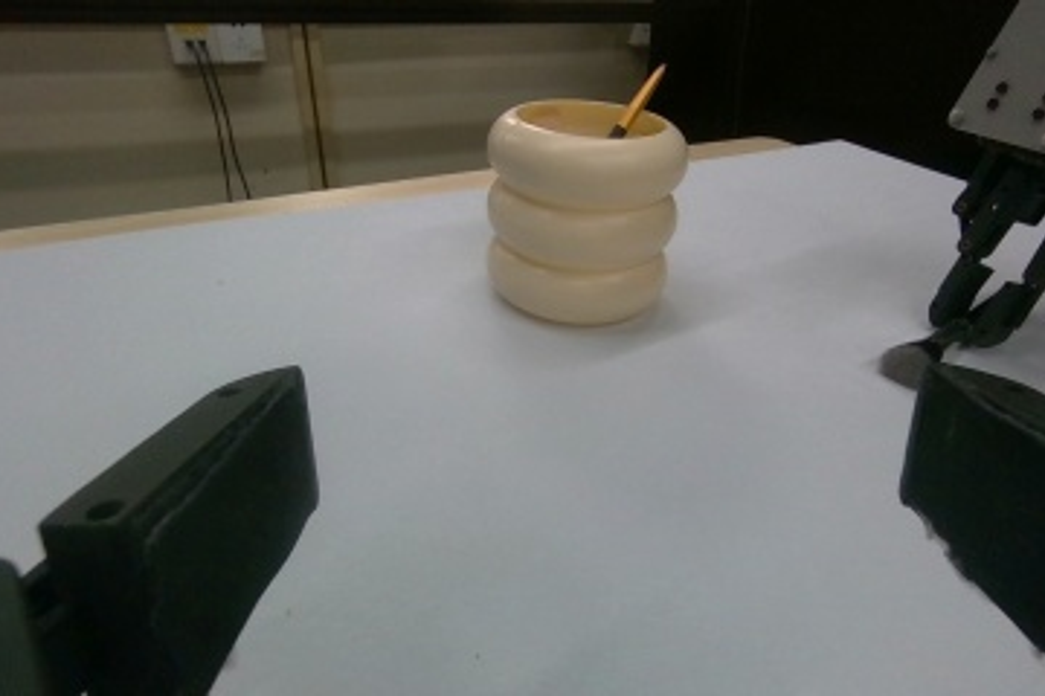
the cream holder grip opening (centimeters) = 9.5
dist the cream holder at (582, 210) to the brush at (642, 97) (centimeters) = 8.6
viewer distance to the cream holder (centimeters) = 30.0
